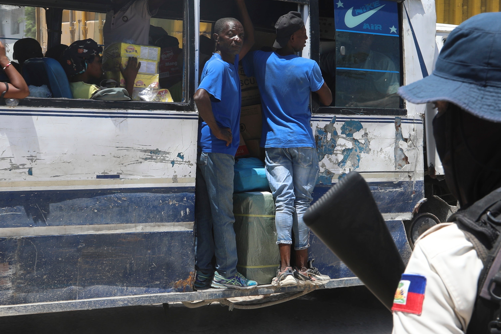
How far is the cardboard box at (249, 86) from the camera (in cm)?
579.3
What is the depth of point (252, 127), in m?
5.75
